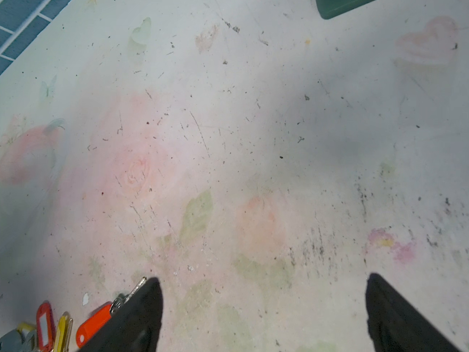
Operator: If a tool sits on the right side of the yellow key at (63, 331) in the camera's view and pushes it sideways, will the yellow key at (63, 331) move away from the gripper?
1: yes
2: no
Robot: 1
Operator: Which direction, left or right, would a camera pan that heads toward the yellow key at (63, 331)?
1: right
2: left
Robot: 2
